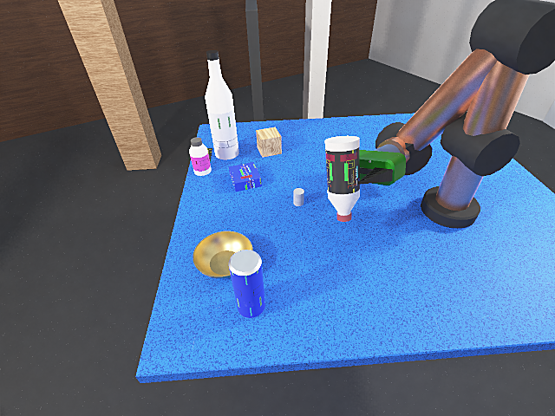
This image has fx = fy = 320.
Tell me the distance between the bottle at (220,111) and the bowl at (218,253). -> 41 cm
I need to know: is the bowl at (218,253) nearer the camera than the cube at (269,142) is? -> yes
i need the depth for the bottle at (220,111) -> 88 cm
